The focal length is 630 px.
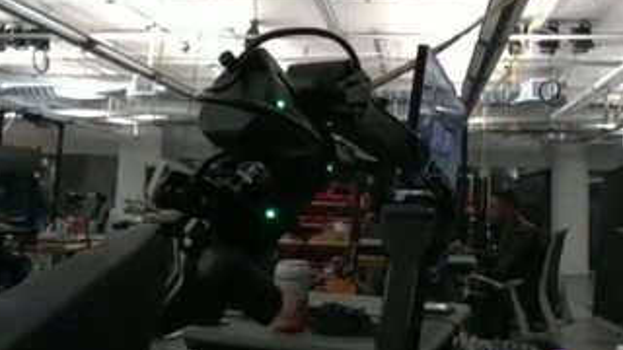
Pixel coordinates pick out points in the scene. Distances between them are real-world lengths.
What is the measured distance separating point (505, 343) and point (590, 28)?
424.7 centimetres

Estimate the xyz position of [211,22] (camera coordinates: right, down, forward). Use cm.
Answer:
(-79.0, -120.9, 496.2)

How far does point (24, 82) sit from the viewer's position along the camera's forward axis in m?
5.056

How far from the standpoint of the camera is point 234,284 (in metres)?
0.426

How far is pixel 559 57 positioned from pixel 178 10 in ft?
10.058

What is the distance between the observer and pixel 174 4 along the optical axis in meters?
4.715

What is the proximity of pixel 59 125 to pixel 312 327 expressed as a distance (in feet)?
13.665

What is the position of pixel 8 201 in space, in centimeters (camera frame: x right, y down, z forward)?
(-181.3, 15.6, 384.0)

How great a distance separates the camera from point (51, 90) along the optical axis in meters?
5.046

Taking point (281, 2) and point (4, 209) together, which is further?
point (281, 2)

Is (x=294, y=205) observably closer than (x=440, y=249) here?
Yes

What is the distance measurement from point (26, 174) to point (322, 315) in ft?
10.604

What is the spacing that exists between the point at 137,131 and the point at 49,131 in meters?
0.664

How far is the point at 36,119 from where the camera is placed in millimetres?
4891

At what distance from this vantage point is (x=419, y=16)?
470.7cm

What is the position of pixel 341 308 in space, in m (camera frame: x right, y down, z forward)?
(0.057, 0.247, 1.185)

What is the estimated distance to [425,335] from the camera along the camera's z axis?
1.186 meters

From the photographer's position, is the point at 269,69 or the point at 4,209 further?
the point at 4,209

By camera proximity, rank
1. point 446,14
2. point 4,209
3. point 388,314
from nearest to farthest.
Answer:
point 388,314
point 4,209
point 446,14

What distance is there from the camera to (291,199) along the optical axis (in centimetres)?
49.8

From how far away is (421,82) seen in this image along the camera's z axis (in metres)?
1.001

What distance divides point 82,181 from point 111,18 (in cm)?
128.9

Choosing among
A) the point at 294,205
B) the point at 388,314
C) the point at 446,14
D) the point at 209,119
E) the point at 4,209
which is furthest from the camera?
the point at 446,14
